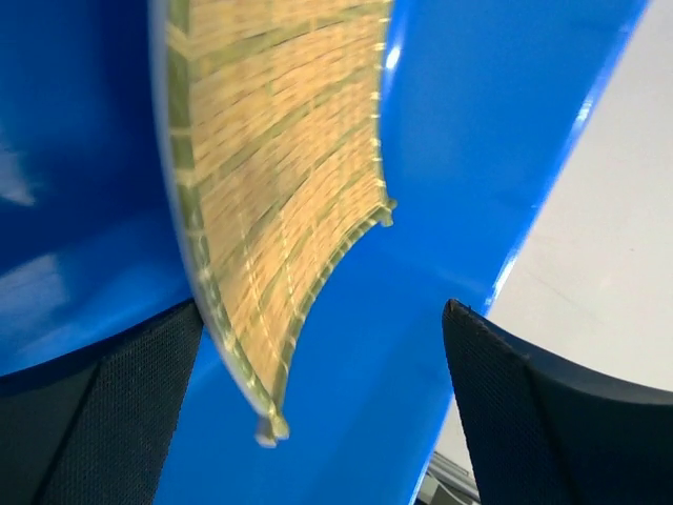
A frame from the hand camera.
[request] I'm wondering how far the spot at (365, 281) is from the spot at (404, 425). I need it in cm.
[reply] 13.1cm
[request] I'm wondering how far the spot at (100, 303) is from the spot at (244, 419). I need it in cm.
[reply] 11.7cm
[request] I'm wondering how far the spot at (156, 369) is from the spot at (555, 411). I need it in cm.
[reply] 9.4cm
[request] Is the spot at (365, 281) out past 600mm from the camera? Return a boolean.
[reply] false
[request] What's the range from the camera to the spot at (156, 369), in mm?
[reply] About 110mm.
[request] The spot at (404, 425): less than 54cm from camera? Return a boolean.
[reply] true
